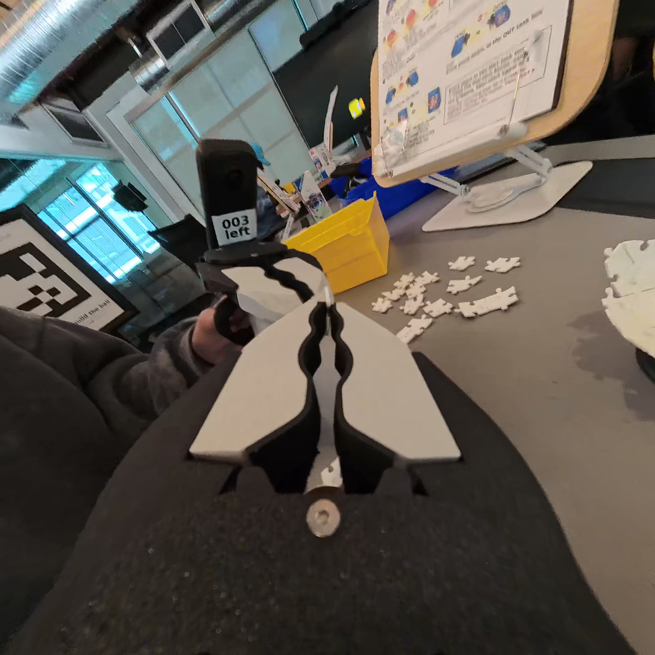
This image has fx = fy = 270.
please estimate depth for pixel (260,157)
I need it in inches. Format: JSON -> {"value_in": 116.1}
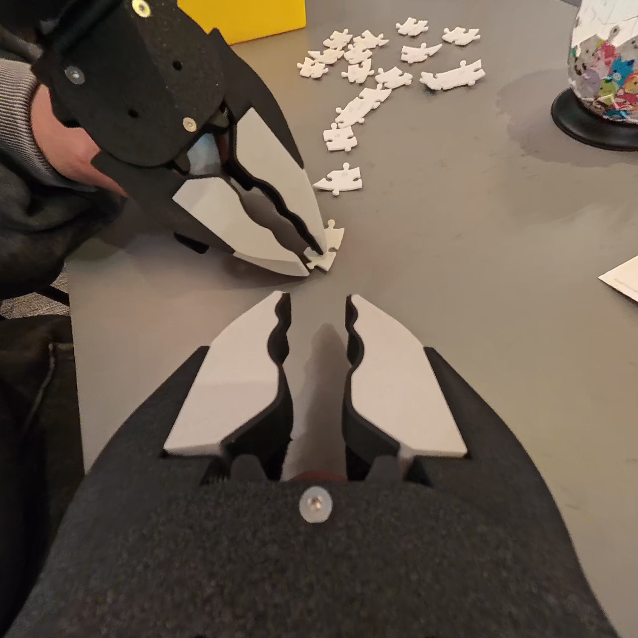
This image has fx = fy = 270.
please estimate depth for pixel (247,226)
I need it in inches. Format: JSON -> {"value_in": 6.2}
